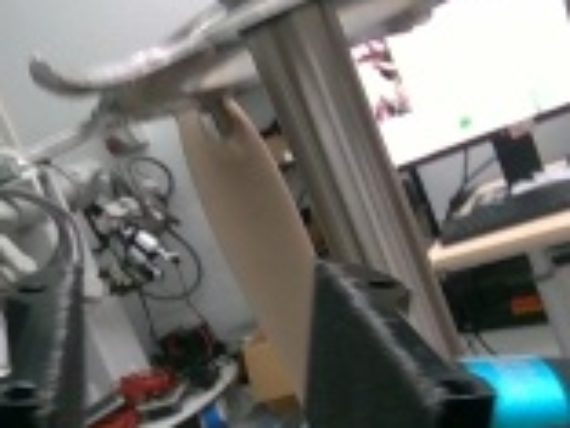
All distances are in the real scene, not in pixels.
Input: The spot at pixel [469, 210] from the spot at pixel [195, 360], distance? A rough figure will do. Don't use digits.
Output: One hundred fifty-eight centimetres.
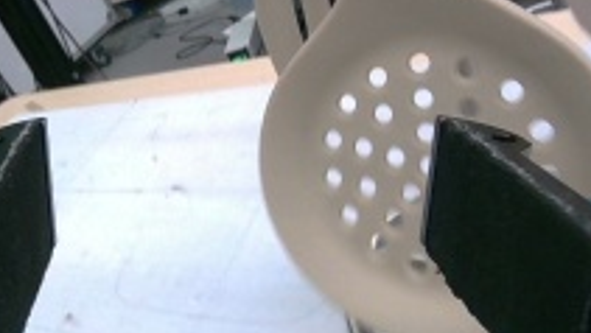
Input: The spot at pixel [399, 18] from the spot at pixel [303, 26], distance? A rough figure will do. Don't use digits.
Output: Three centimetres.
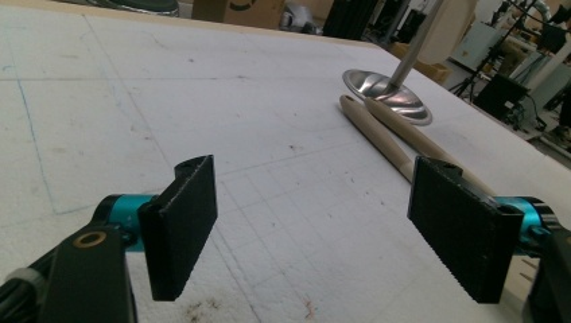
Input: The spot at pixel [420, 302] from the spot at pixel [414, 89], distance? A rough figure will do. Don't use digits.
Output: Forty-seven centimetres.
